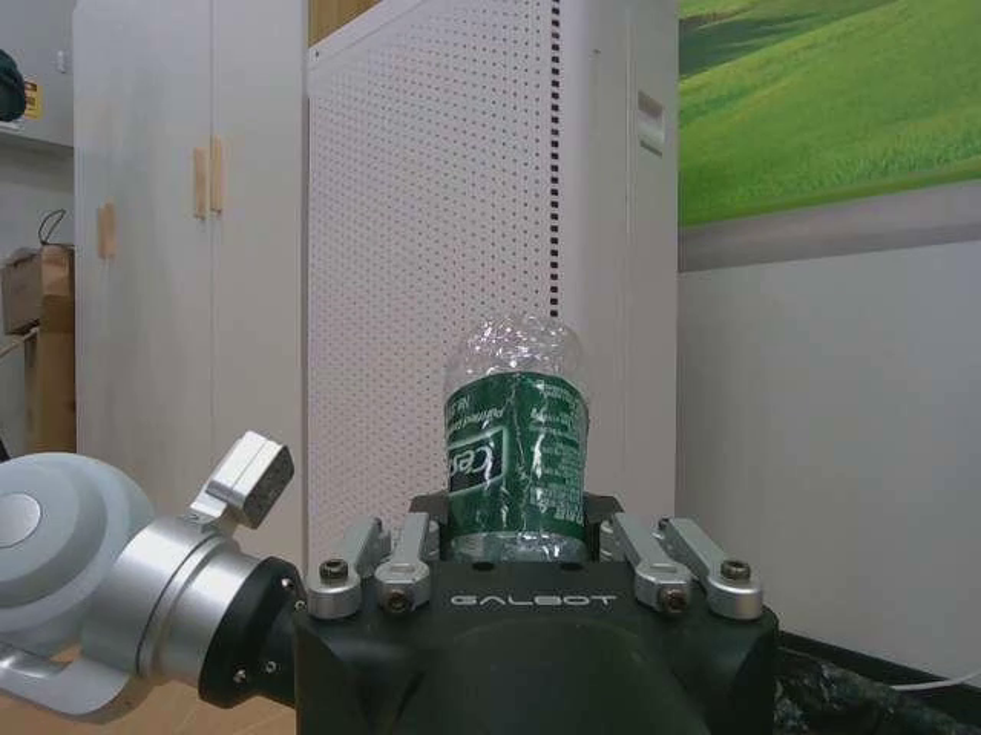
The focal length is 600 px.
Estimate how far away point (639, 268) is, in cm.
78.8
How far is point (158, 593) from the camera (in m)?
0.252
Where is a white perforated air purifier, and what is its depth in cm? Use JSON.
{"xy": [495, 137], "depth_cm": 73.7}
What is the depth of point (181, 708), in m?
0.881
